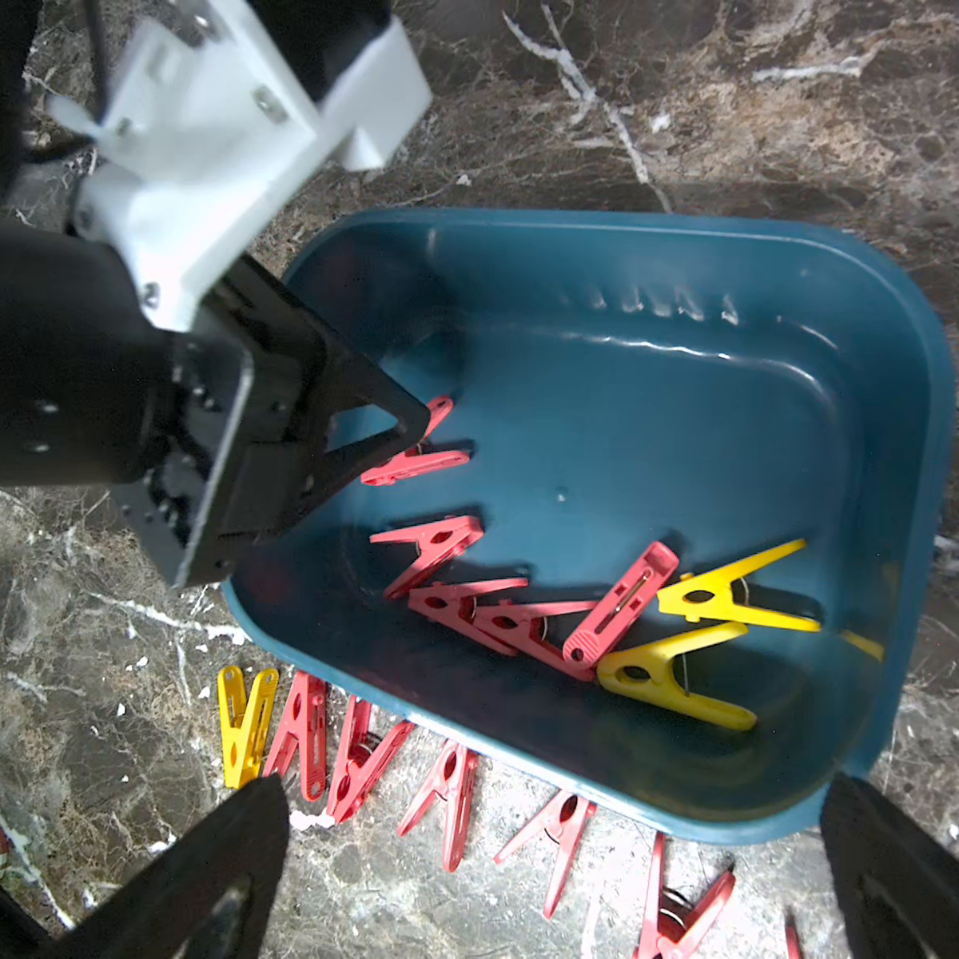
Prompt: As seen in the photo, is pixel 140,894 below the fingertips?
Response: Yes.

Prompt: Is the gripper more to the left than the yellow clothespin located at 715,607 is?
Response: Yes

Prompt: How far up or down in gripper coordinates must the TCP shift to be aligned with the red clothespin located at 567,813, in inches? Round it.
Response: It's 5 in down in the gripper's frame.

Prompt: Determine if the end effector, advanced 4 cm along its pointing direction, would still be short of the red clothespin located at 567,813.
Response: Yes

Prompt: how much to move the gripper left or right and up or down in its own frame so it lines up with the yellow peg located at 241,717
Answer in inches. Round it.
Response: It's 6 in to the left and 5 in down in the gripper's frame.

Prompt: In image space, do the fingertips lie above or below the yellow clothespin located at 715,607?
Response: In the image, the fingertips are below the yellow clothespin located at 715,607.

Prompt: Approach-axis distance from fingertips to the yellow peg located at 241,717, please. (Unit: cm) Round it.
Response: 14 cm.

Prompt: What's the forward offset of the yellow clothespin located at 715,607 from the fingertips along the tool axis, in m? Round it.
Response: The yellow clothespin located at 715,607 is 0.10 m ahead.

